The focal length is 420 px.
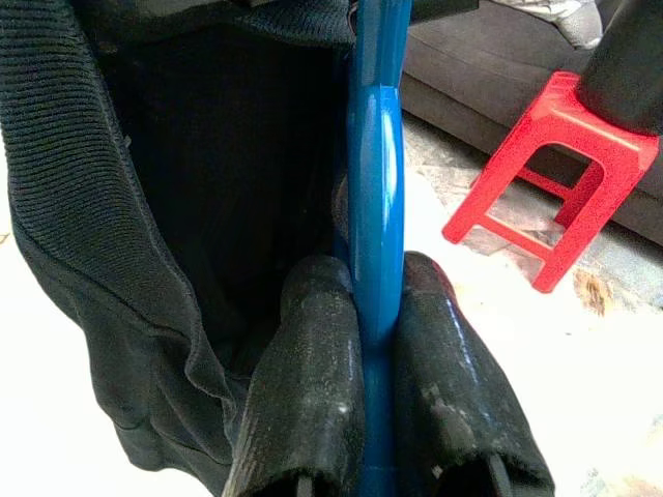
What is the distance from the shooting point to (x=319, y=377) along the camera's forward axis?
0.189 ft

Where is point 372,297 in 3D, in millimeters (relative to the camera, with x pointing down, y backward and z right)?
(8, -73, 6)

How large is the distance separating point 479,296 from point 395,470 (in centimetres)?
104.1

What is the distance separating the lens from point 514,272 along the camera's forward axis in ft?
3.67

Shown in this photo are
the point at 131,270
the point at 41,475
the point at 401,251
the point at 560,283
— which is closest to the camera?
the point at 401,251

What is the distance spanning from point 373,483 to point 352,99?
67 millimetres

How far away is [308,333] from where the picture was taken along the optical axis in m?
0.06

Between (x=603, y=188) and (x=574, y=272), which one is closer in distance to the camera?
(x=603, y=188)

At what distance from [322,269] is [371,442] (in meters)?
0.03

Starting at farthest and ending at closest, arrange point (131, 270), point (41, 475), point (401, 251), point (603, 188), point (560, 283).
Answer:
point (560, 283) > point (603, 188) > point (41, 475) > point (131, 270) > point (401, 251)

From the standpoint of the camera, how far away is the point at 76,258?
11.0 centimetres

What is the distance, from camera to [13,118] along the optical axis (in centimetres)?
8.2

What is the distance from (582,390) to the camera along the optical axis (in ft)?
3.07

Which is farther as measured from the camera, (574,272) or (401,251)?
(574,272)

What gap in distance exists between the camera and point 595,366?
982 millimetres

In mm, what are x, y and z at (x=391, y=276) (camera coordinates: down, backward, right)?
(5, -74, 10)

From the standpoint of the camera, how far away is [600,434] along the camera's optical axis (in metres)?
0.88

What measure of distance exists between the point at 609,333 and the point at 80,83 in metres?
1.24

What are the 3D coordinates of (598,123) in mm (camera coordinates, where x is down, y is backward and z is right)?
(-274, -882, 558)

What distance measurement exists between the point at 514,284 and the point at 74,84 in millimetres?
1143

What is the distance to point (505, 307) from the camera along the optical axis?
103.9 centimetres

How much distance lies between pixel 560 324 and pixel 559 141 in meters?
0.45
